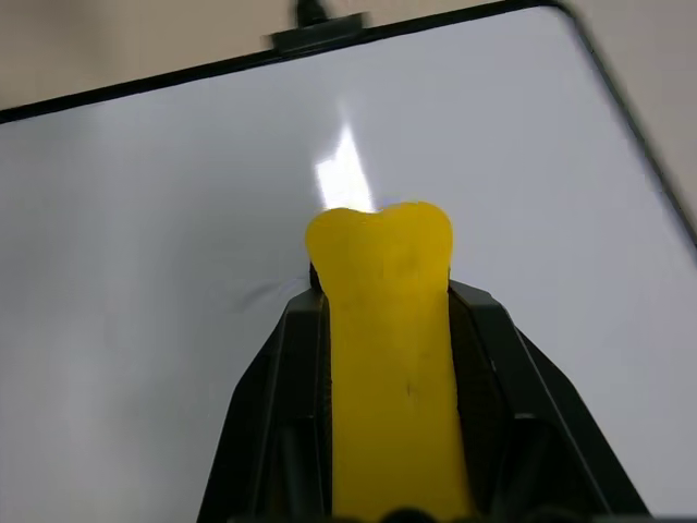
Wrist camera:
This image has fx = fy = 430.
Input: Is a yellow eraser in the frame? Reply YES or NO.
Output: YES
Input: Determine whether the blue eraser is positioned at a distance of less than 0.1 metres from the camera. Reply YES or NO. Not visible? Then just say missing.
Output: missing
